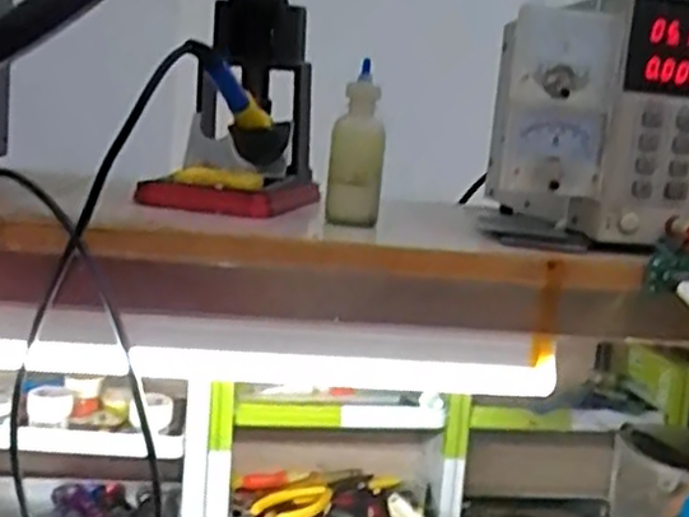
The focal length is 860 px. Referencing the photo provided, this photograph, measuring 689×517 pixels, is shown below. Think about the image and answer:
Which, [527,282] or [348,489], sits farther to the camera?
[348,489]

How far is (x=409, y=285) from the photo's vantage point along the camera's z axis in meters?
0.50

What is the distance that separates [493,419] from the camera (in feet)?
2.42

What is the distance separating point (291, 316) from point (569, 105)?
0.21 metres

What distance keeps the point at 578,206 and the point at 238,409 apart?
324mm

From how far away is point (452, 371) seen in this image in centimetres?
51.9

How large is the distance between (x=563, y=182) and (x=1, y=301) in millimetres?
337

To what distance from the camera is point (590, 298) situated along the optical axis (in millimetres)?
523

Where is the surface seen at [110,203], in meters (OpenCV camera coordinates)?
(-0.150, -0.036, 0.557)

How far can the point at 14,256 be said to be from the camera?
46.9cm

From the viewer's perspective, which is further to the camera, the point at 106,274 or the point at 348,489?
the point at 348,489

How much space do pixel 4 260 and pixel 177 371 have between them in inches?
4.53

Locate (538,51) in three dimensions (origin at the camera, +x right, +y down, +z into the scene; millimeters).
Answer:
(114, -122, 505)

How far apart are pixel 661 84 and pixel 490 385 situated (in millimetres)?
211

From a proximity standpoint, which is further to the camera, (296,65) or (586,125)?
(296,65)

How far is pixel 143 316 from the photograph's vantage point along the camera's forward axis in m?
0.49

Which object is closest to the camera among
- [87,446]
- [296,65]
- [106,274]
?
[106,274]

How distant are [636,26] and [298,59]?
0.24m

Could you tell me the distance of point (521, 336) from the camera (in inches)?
20.24

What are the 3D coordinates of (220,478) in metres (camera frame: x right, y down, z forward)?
(-0.104, 0.184, 0.724)

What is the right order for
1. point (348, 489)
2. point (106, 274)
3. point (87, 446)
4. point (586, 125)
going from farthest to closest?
point (348, 489), point (87, 446), point (586, 125), point (106, 274)

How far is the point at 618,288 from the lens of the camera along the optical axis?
0.53m

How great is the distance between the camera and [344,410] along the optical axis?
719 mm
